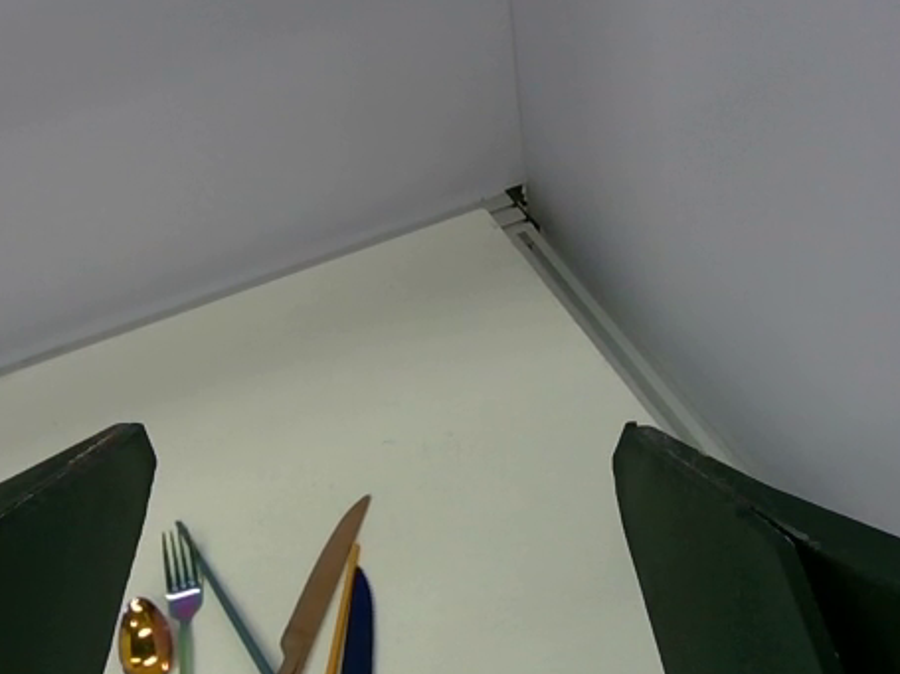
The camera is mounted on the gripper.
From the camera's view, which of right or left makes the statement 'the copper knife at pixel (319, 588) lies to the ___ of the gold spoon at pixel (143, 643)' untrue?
left
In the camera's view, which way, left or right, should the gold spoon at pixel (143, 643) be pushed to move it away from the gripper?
left
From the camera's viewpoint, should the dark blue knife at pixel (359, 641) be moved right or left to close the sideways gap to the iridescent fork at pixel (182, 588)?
left
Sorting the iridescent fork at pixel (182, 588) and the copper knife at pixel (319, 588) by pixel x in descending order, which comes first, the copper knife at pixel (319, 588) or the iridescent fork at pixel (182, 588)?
the copper knife
